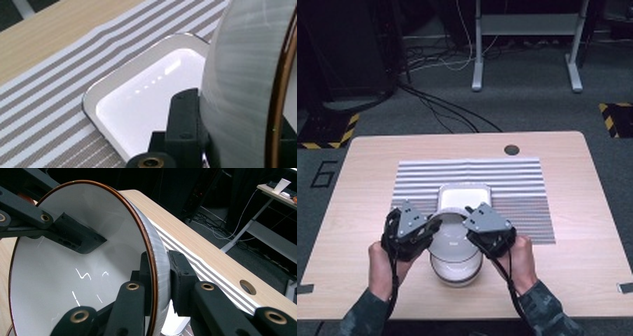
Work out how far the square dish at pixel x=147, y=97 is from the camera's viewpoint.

33.8cm

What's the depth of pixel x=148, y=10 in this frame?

45.1cm

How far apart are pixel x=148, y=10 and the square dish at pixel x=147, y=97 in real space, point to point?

16.3cm

